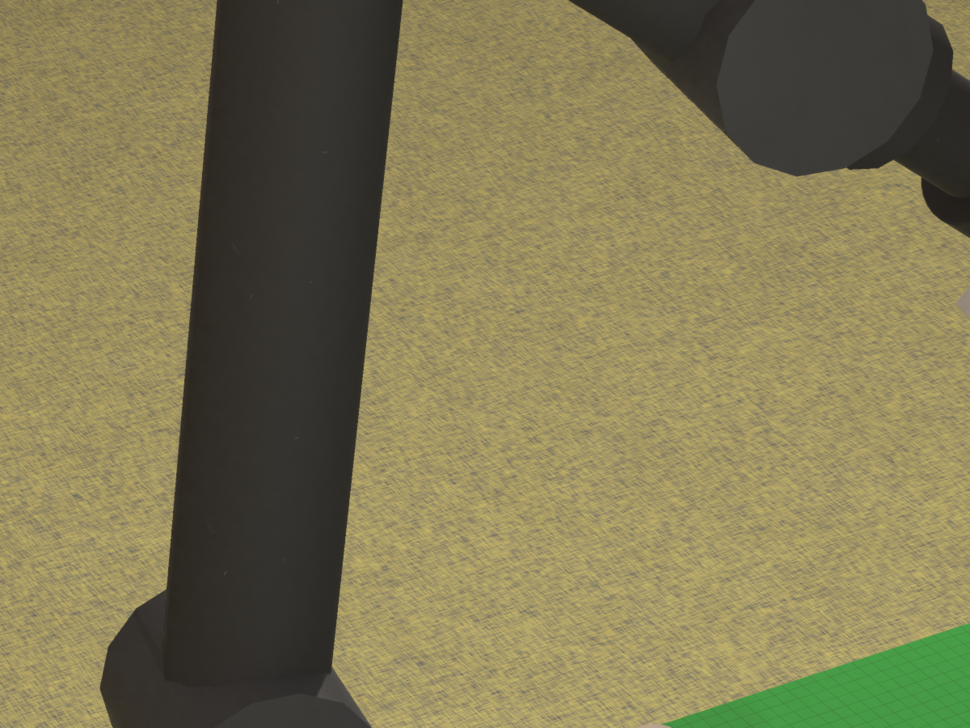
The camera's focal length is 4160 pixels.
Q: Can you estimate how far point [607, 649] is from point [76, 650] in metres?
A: 0.45 m
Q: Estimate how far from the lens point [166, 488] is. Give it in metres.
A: 3.74 m
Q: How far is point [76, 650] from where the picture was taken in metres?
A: 3.50 m
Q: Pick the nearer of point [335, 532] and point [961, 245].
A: Point [335, 532]
